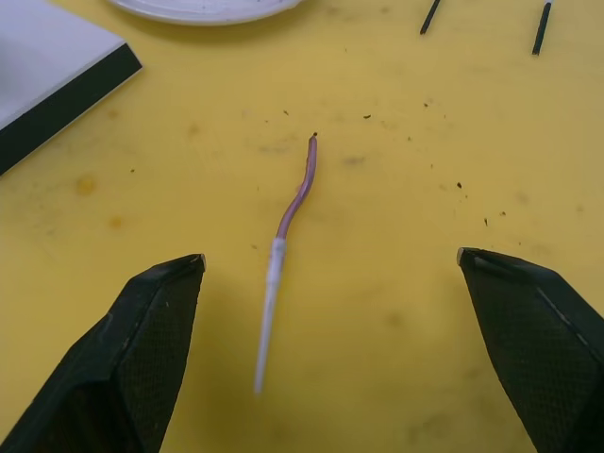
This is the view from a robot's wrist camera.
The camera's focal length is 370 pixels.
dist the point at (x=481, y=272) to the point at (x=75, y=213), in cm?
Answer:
12.3 centimeters
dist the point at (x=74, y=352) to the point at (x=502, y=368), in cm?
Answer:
8.7 centimeters
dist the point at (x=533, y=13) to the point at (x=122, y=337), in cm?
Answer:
26.2 centimeters
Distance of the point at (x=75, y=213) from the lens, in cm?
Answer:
11.9 centimeters
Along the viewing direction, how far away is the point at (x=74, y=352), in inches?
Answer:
2.4 inches
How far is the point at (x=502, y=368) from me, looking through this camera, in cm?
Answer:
8.2 centimeters
